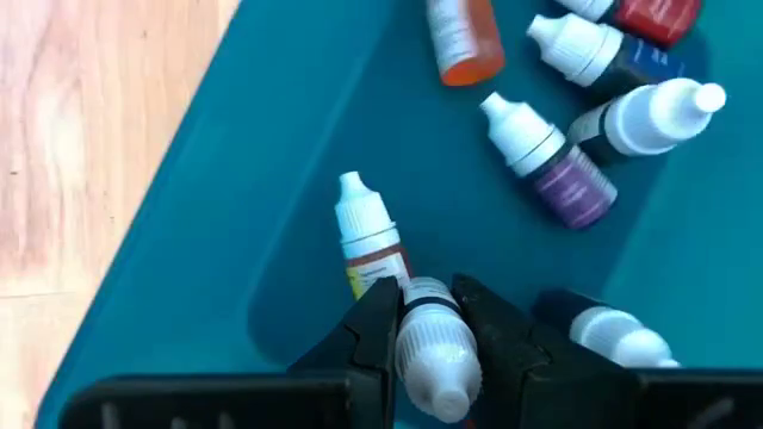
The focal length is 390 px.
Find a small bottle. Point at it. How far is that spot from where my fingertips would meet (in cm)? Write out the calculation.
Where the fingertips would meet: at (420, 285), depth ≈ 11.0 cm
Small bottle: at (550, 162), depth ≈ 12.2 cm
Ahead = object depth - fingertip depth = 12.2 - 11.0 = 1.2 cm
Right of the fingertips ≈ 4.3 cm
Down from the fingertips ≈ -3.7 cm
Distance = √(ahead² + right² + down²) = √(1.2² + 4.3² + (-3.7)²) = 5.8 cm
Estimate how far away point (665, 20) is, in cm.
12.5
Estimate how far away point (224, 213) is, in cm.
13.6
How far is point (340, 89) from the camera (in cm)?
13.5
